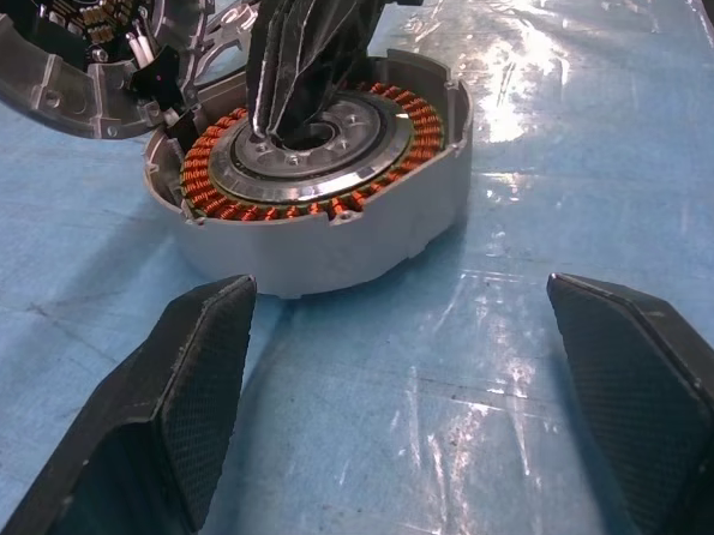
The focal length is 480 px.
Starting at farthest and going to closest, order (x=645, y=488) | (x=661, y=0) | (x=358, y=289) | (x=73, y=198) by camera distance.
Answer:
(x=661, y=0) → (x=73, y=198) → (x=358, y=289) → (x=645, y=488)

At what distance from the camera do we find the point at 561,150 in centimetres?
16.5

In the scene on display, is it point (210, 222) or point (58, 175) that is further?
point (58, 175)

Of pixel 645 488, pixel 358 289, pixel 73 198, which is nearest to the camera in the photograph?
pixel 645 488

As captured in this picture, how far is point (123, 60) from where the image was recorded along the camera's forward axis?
5.31 inches

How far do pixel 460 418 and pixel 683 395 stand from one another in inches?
1.91

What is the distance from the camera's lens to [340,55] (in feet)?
0.458

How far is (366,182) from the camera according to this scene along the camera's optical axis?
0.400 feet

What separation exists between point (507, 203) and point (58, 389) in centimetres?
13.8

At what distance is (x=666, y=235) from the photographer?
0.435ft

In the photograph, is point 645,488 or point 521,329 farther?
point 521,329

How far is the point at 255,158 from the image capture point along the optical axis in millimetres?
134

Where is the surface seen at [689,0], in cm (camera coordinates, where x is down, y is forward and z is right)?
(-13.8, 24.2, 17.1)

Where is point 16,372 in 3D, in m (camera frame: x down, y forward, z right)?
(0.029, 0.127, -0.092)

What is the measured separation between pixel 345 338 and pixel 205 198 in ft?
0.175

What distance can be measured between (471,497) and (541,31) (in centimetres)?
22.8

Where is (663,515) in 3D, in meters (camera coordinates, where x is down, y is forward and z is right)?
(0.036, 0.069, 0.045)

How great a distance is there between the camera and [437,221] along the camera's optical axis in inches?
4.90

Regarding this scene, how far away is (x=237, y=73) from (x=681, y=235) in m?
0.147

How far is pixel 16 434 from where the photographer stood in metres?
0.114

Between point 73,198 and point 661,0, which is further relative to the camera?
point 661,0

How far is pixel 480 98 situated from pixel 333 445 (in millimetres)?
154

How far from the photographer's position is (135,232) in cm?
16.2
